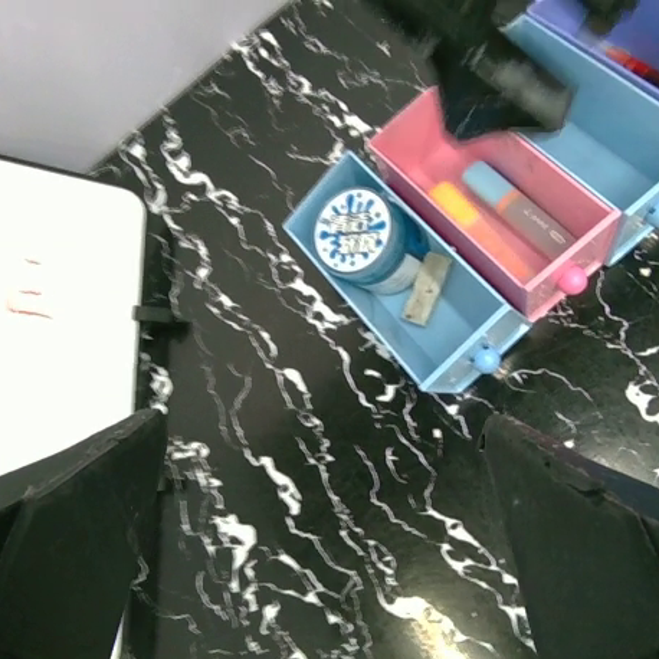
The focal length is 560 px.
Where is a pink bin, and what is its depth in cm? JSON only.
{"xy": [417, 157], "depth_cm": 46.2}
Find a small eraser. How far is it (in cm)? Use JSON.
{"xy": [436, 265], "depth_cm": 42.7}
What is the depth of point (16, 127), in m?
0.521
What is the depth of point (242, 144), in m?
0.543
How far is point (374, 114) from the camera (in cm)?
50.7
